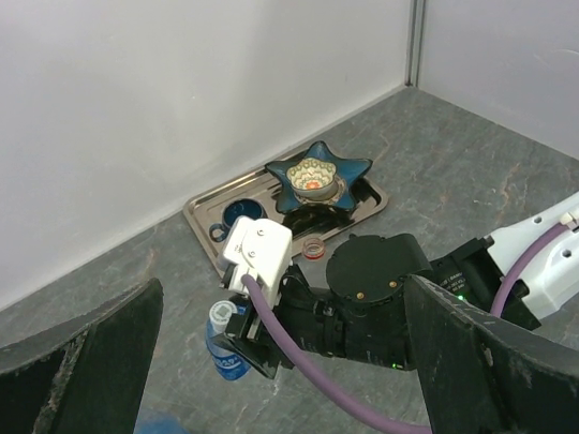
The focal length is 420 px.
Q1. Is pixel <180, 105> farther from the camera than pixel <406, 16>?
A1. no

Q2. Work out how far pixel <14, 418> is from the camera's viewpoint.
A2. approx. 0.067 meters

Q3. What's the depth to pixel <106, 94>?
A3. approx. 0.691 meters

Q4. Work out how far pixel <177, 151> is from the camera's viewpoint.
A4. approx. 0.824 meters

